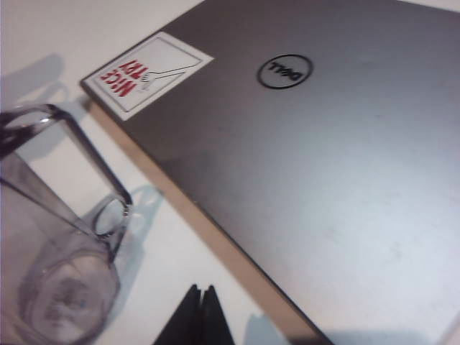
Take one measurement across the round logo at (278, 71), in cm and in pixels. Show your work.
True size ≈ 4.0 cm
Edges: (257, 75), (313, 66)
Size in the image = √((313 − 257)² + (75 − 66)²) = 57 px
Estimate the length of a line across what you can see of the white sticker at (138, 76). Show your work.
True size ≈ 9.0 cm
Edges: (104, 100), (186, 44)
Size in the image = √((186 − 104)² + (100 − 44)²) = 99 px
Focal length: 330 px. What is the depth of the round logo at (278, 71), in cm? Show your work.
Depth = focal length × true size / size in the image = 330 × 4.0 / 57 = 23.2 cm
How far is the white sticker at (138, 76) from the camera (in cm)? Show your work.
Depth = focal length × true size / size in the image = 330 × 9.0 / 99 = 30.0 cm
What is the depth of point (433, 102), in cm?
18.6
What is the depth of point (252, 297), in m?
0.165
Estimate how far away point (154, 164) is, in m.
0.243
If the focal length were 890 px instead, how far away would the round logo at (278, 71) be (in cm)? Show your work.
Depth = focal length × true size / size in the image = 890 × 4.0 / 57 = 62.5 cm
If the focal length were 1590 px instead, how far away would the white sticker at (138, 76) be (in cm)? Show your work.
Depth = focal length × true size / size in the image = 1590 × 9.0 / 99 = 144.5 cm
